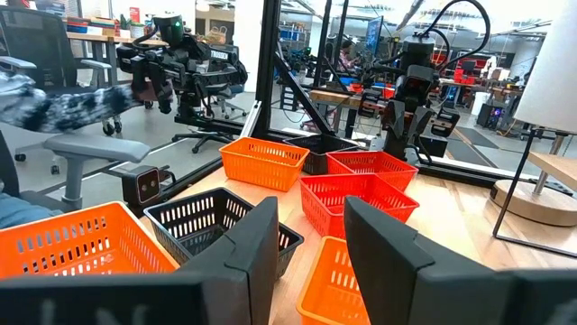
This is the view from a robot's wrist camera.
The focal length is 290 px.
[request] What is the depth value of point x=361, y=193? Reply in plain English.
[reply] Depth: 53.2 cm.
[request] How far does the camera sit from point x=94, y=209? Reply in plain English.
[reply] It's about 32.0 cm away.
[request] Measure point x=361, y=193 to point x=94, y=209, straight line. Reply in plain English.
[reply] Around 40.7 cm, point to point.
[request] Give me the depth of point x=330, y=216. Reply in plain English.
[reply] Maybe 40.0 cm.
[request] Say the depth of point x=302, y=88. Reply in plain English.
[reply] 75.0 cm or so.
[request] Estimate how far from the lens point x=534, y=247 is. Reply in plain English.
[reply] Point x=534, y=247 sits about 46.1 cm away.
[request] Tell me which of point x=333, y=168 and point x=74, y=254 is more distant from the lens. Reply in plain English.
[reply] Probably point x=333, y=168.
